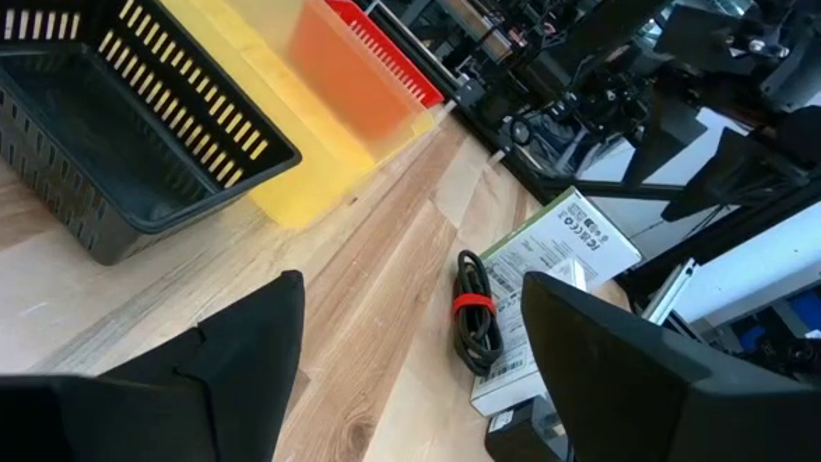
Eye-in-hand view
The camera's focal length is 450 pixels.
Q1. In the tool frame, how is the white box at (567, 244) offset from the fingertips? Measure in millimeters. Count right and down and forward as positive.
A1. 147, 96, 250

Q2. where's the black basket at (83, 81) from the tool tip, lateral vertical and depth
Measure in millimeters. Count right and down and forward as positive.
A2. -180, -39, 171

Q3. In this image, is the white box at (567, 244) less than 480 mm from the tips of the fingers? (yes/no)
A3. yes

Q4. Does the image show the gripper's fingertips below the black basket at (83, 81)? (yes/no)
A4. yes

